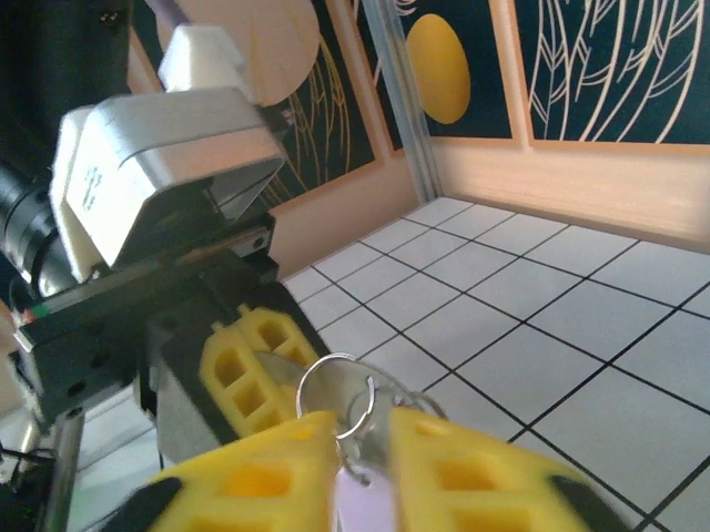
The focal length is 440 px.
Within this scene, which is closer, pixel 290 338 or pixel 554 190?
pixel 290 338

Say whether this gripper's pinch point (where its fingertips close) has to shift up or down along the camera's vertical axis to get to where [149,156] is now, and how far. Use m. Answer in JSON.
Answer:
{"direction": "up", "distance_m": 0.058}

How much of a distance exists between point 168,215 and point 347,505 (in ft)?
1.04

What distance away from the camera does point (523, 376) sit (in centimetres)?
41.1

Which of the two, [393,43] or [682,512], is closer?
[682,512]

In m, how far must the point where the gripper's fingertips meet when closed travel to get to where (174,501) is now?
0.04

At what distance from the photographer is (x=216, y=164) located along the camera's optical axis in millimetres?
98

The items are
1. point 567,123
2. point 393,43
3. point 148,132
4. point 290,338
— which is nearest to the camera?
point 148,132

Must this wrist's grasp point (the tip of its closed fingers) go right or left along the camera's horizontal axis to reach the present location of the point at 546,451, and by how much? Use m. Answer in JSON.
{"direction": "right", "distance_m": 0.147}

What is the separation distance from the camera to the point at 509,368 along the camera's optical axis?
1.393ft

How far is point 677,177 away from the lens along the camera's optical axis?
484 millimetres

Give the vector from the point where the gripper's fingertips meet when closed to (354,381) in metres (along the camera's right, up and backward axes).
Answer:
(-0.002, 0.005, -0.024)

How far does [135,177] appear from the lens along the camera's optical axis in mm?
89

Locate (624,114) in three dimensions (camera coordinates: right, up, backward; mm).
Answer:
(312, 181, -503)

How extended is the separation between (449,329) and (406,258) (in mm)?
210

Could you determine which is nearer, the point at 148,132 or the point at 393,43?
the point at 148,132

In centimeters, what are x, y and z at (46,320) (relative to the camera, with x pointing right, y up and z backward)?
(-8.5, -1.4, -11.9)

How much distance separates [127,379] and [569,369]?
1.223 feet

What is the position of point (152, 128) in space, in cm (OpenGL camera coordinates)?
(-4.3, 3.0, -9.2)

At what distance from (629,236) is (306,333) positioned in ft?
1.76

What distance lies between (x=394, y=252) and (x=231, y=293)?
59.1cm

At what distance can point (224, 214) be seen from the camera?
131mm

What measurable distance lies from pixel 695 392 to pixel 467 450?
371 millimetres

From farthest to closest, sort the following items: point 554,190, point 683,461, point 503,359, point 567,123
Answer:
point 554,190 → point 567,123 → point 503,359 → point 683,461

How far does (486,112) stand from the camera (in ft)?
2.27

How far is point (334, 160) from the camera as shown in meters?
0.82

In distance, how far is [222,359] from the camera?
137 mm
